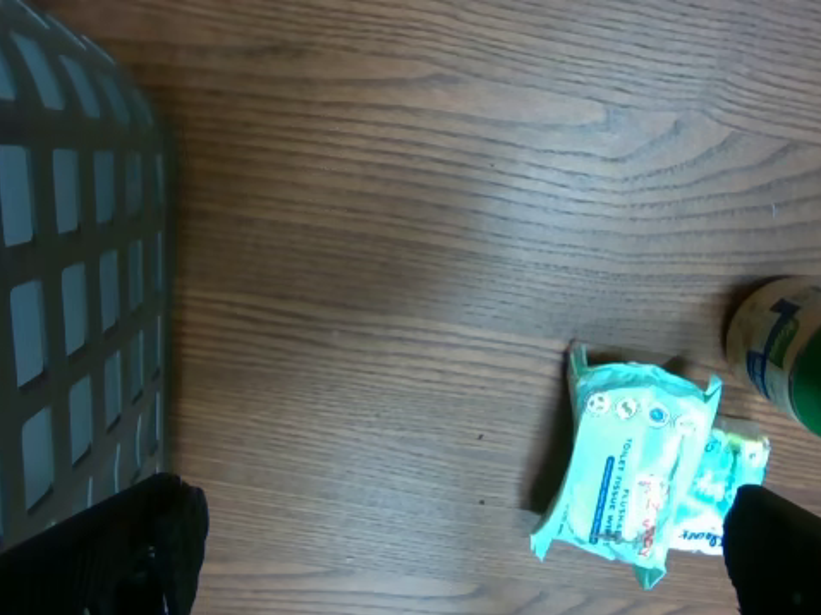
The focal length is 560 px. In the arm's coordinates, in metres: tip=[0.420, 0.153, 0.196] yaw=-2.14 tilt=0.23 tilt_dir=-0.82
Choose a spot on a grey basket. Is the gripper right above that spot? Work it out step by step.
Grey basket: at (38, 155)
Going straight down, the gripper lands at: (435, 284)
Error right in the picture: about -0.102 m
Error up in the picture: about 0.059 m
Picture right, in the arm's axes = (cos(yaw), sin(yaw)) = (cos(-2.14), sin(-2.14)) = (-0.539, -0.842)
Picture up, in the arm's axes = (-sin(yaw), cos(yaw)) = (0.842, -0.539)
Move = error right * picture right + error up * picture up = -0.102 * (-0.539, -0.842) + 0.059 * (0.842, -0.539) = (0.105, 0.054) m
Goal = tip + move = (0.420, 0.153) + (0.105, 0.054) = (0.525, 0.207) m
Distance to move = sqrt(0.105^2 + 0.054^2) = 0.118 m
Lined up (within 0.02 m)? 0.118 >= 0.02, so no
